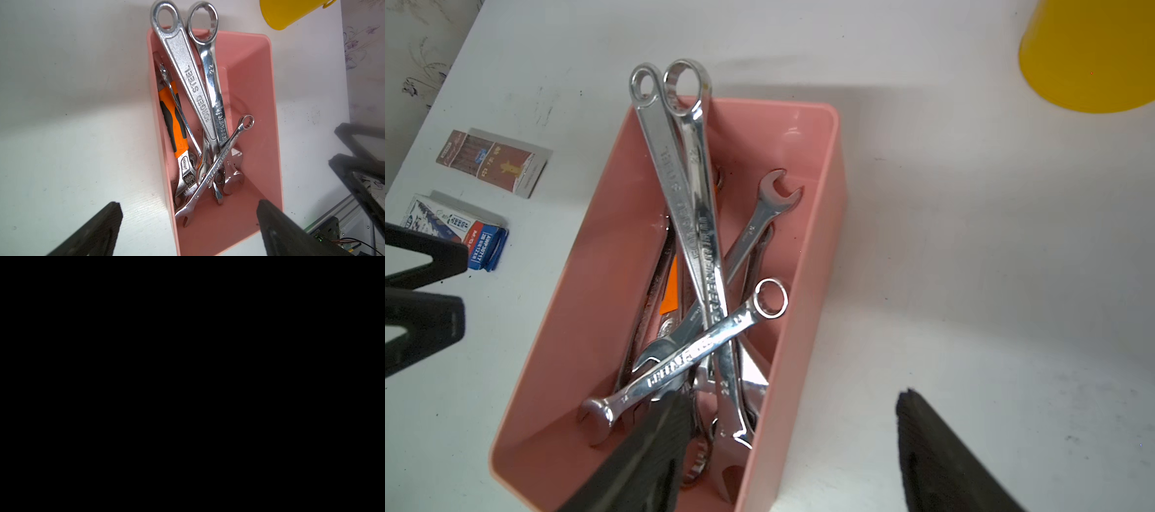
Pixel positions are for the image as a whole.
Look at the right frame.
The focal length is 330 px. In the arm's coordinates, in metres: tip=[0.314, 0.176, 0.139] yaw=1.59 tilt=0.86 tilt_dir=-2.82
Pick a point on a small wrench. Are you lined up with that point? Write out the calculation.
Small wrench: pixel (704, 346)
Where the gripper would land if it went straight down: (850, 376)
Offset right in the image: about -0.088 m
Offset up in the image: about 0.016 m
Image right, in the arm's axes = (cos(yaw), sin(yaw)) = (cos(1.59), sin(1.59)) = (-0.019, 1.000)
Image up, in the arm's axes = (-sin(yaw), cos(yaw)) = (-1.000, -0.019)
Move = offset right * image right + offset up * image up = -0.088 * (-0.019, 1.000) + 0.016 * (-1.000, -0.019) = (-0.014, -0.088) m
Target = tip + move = (0.314, 0.176) + (-0.014, -0.088) = (0.300, 0.088) m
Length of the move = sqrt((-0.014)^2 + (-0.088)^2) = 0.089 m
Lined up (within 0.02 m)? 0.089 >= 0.02, so no
